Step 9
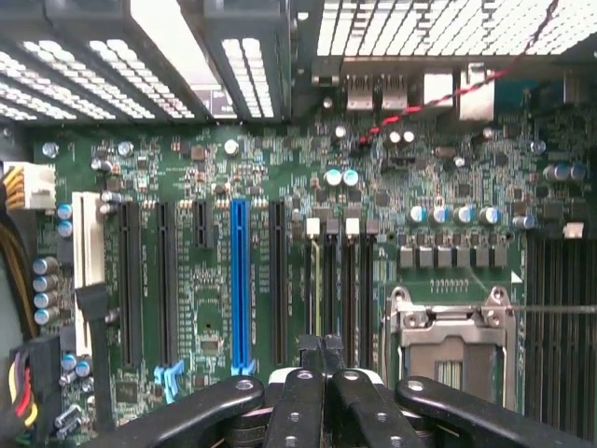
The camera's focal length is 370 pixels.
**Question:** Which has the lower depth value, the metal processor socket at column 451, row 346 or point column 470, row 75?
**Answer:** Point column 470, row 75

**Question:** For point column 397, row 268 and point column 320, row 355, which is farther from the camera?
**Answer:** Point column 397, row 268

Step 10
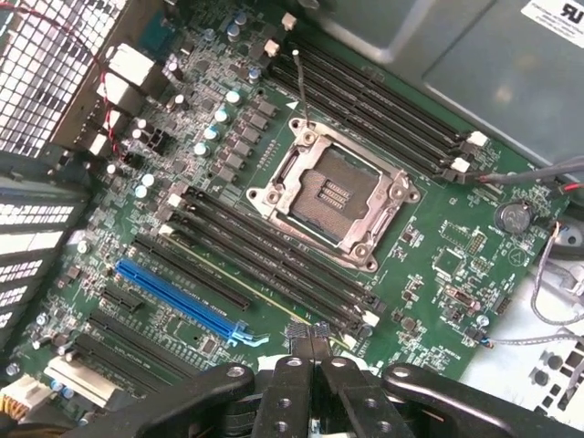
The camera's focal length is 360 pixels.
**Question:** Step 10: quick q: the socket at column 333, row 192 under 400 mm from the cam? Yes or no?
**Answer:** Yes

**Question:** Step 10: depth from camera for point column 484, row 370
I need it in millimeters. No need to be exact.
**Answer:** 266 mm

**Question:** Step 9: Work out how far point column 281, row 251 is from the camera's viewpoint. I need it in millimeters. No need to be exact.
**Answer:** 197 mm

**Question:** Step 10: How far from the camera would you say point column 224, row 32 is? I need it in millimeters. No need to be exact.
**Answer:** 245 mm

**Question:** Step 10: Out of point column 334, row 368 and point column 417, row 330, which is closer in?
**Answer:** Point column 334, row 368

